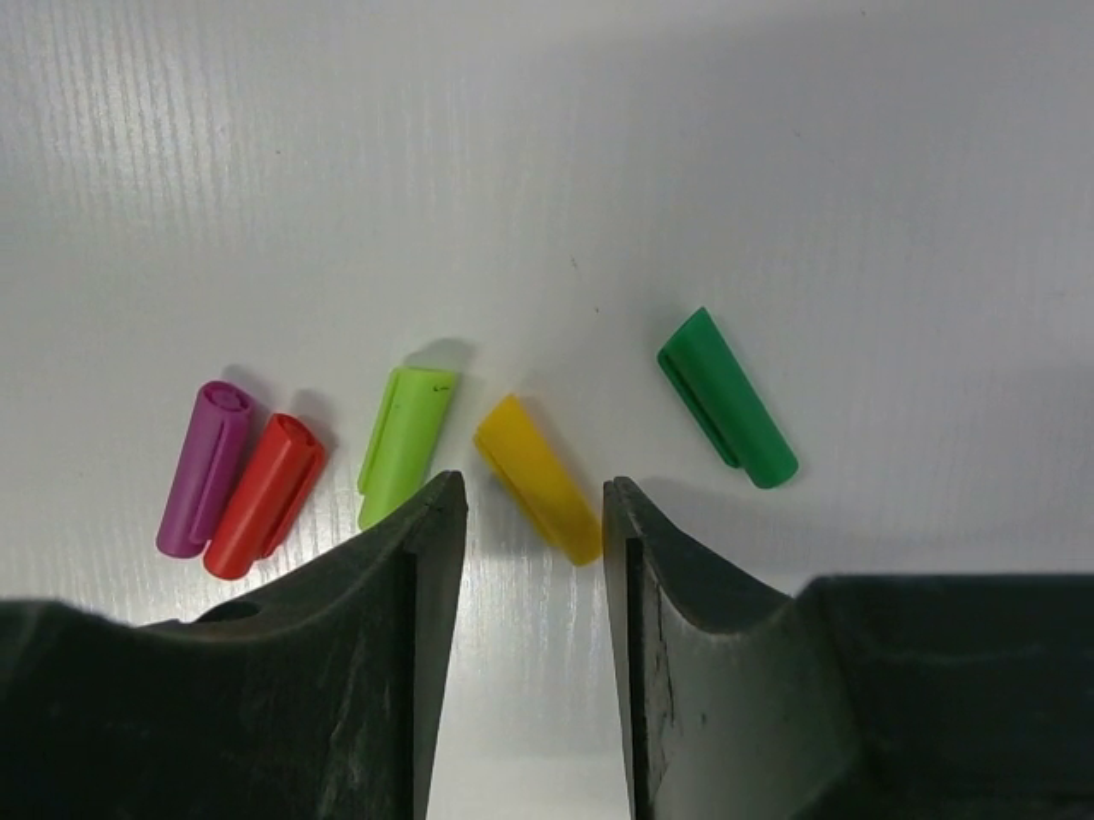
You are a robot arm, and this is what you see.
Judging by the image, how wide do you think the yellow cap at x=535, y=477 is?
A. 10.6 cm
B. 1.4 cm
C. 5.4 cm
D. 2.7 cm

B. 1.4 cm

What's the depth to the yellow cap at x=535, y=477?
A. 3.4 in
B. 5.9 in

B. 5.9 in

